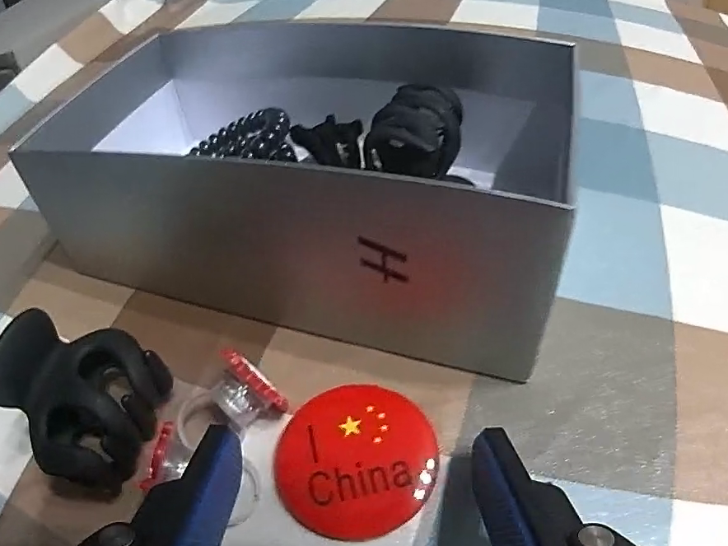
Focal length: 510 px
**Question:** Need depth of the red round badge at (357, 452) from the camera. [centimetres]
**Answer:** 12.6 centimeters

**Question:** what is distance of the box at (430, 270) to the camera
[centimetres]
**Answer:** 11.8 centimeters

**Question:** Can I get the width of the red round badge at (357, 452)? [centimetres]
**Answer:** 4.3 centimeters

